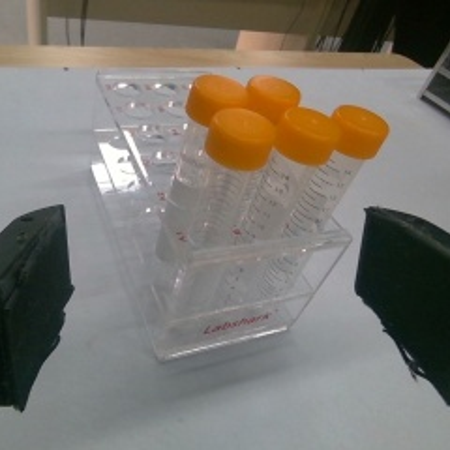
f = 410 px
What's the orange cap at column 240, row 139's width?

2.0 cm

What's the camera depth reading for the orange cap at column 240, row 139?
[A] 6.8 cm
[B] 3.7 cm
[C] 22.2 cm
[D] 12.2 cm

[D]

